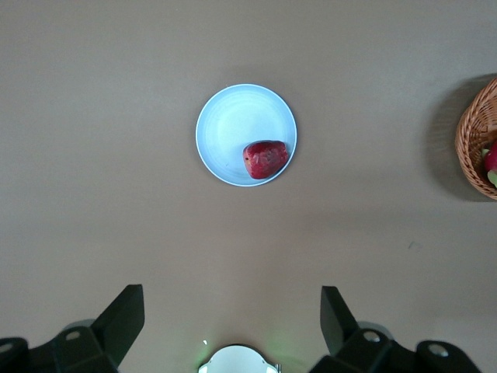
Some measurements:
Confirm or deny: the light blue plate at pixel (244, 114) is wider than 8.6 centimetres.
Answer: Yes.
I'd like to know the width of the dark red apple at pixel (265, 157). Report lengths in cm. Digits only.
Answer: 8.4
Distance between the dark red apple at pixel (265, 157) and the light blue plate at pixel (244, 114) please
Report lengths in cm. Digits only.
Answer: 10.1
